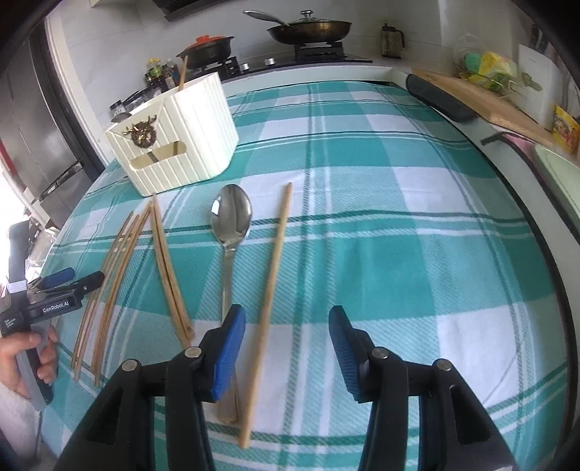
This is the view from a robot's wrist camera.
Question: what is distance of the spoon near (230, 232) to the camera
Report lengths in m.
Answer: 0.192 m

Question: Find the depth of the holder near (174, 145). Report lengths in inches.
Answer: 8.8 in

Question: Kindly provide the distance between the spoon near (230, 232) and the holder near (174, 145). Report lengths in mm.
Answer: 144 mm

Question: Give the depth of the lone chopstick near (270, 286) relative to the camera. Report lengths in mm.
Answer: 162 mm

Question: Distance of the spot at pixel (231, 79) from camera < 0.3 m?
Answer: No

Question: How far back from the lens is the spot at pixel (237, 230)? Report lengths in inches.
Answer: 7.6 in

